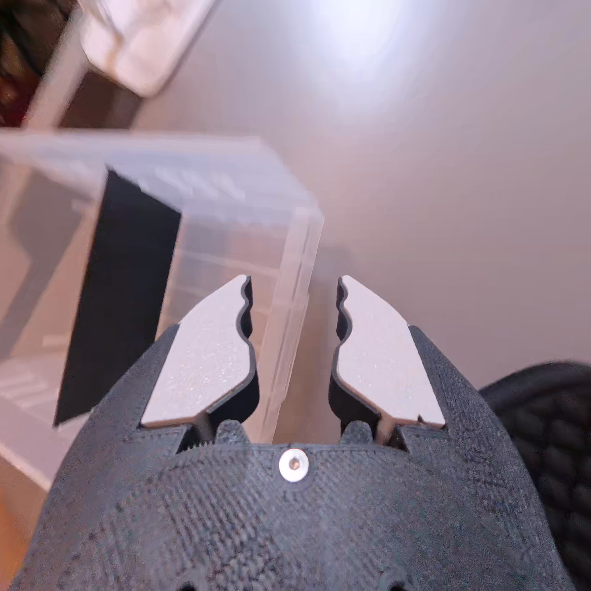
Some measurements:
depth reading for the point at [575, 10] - 16.3 cm.
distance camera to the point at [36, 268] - 32.6 cm.
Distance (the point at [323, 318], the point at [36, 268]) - 38.8 cm.
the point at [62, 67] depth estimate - 33.6 cm.
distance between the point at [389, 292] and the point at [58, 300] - 38.6 cm.
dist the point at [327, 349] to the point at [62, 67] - 51.1 cm.
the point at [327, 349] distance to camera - 20.1 cm.
